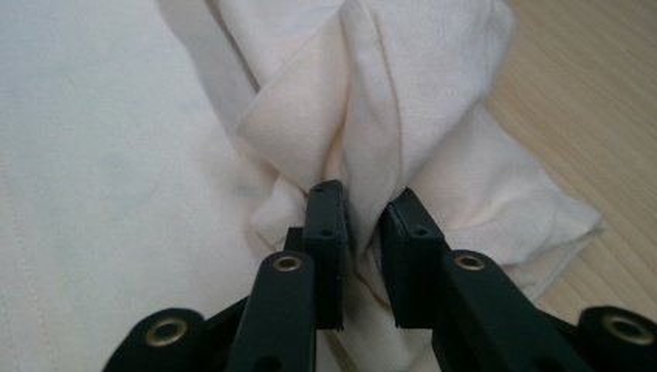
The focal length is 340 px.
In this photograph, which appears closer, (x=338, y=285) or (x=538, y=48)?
(x=338, y=285)

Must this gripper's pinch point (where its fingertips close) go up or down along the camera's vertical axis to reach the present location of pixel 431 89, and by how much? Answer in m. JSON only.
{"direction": "up", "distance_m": 0.036}

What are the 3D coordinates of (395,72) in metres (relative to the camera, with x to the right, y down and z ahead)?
(0.019, -0.032, 0.095)

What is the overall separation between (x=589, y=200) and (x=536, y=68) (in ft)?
0.312

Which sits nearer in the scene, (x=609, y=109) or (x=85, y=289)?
(x=85, y=289)

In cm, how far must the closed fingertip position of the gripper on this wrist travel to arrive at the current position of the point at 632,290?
12.1

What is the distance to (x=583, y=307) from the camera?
0.115 metres

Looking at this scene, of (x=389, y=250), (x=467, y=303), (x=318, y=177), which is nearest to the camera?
(x=467, y=303)

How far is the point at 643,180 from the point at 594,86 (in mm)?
75

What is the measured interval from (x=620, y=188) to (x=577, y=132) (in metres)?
0.036

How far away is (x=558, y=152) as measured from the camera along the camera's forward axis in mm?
170

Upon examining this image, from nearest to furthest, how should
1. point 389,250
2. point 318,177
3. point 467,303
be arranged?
1. point 467,303
2. point 389,250
3. point 318,177

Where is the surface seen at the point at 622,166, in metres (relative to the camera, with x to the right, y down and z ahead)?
(0.156, -0.011, 0.176)

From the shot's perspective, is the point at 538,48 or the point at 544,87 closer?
the point at 544,87

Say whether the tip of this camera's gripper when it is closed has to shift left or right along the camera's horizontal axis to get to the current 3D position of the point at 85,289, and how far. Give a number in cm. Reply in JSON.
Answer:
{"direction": "left", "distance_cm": 8.1}

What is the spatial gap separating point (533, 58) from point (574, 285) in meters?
0.156

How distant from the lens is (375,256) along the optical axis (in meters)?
0.094

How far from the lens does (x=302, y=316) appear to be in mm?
57

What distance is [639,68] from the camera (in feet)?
0.796

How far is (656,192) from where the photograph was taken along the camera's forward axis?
17.0 centimetres

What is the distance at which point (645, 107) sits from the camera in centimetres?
21.5

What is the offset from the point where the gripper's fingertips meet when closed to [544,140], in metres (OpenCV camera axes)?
(0.103, -0.032, 0.060)

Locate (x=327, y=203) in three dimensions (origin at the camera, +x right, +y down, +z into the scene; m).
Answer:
(0.000, 0.004, 0.089)

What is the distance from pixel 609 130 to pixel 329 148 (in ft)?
0.606

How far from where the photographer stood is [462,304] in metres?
0.062

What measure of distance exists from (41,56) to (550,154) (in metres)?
0.237

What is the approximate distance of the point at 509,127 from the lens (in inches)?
6.68
